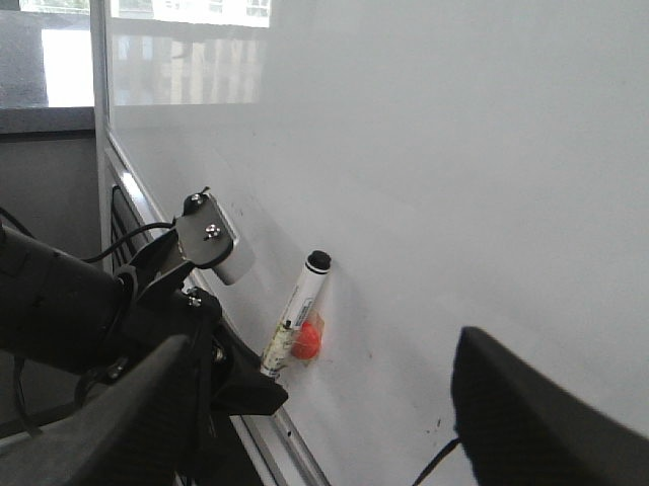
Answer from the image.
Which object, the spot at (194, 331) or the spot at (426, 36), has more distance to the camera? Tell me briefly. The spot at (194, 331), it's more distant.
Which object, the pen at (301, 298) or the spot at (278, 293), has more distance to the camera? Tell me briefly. The spot at (278, 293), it's more distant.
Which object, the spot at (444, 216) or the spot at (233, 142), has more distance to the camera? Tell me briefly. The spot at (233, 142), it's more distant.
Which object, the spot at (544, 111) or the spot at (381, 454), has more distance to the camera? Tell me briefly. The spot at (381, 454), it's more distant.
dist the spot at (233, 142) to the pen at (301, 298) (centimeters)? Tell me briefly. It's about 15 centimeters.
